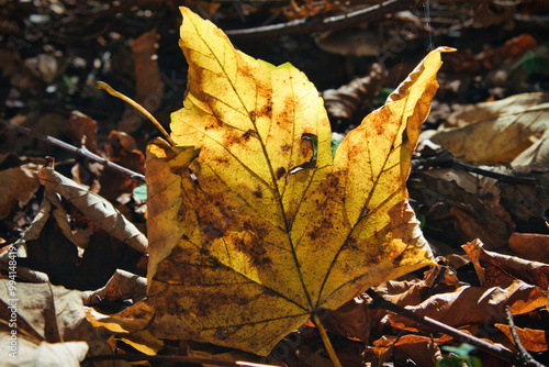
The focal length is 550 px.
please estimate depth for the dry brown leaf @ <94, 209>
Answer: The camera is 20.2cm from the dry brown leaf @ <94, 209>.
